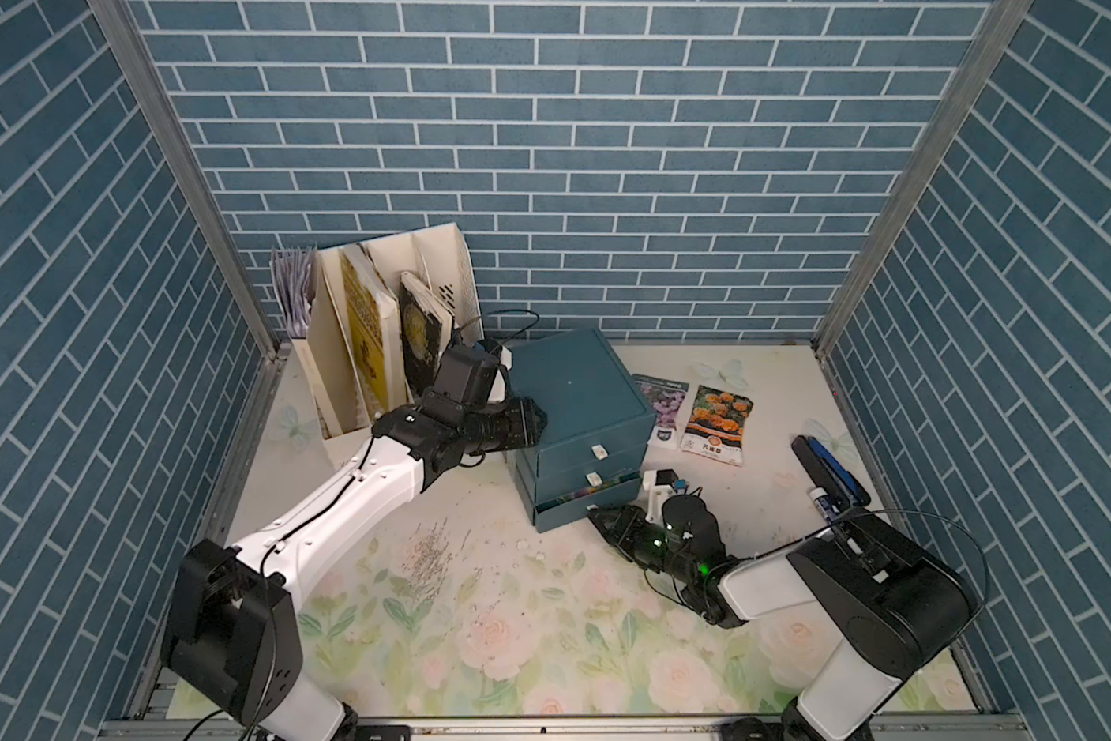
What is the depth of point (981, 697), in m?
0.856
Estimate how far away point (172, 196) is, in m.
0.945
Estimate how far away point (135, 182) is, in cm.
85.2
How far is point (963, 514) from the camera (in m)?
0.885
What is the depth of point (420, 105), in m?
0.893
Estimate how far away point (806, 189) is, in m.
1.006
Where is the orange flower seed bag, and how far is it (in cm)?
(716, 426), 109.6 cm
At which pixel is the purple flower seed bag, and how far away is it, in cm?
(669, 396), 113.6 cm
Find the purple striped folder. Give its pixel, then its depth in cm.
(295, 267), 92.7 cm
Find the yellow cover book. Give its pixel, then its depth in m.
(373, 310), 0.911 m
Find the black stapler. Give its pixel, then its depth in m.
(808, 457), 1.026 m
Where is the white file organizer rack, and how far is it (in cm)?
(384, 308), 92.3 cm
